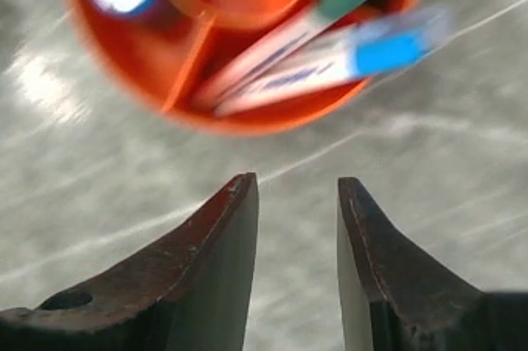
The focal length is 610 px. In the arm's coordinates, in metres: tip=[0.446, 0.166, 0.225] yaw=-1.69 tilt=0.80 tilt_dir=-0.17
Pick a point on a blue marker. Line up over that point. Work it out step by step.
Blue marker: at (368, 48)
Going straight down, the gripper lands at: (294, 118)
Gap right in the image ~ 0.030 m
Gap up in the image ~ 0.038 m
Image right, in the arm's axes = (cos(yaw), sin(yaw)) = (cos(-1.69), sin(-1.69)) = (-0.119, -0.993)
Image up, in the arm's axes = (-sin(yaw), cos(yaw)) = (0.993, -0.119)
Move = gap right * image right + gap up * image up = 0.030 * (-0.119, -0.993) + 0.038 * (0.993, -0.119) = (0.034, -0.034) m
New position = tip + move = (0.446, 0.166) + (0.034, -0.034) = (0.480, 0.132) m
Distance to move = sqrt(0.034**2 + (-0.034)**2) = 0.048 m
Lined up before moving (within 0.02 m)? 0.048 >= 0.02, so no
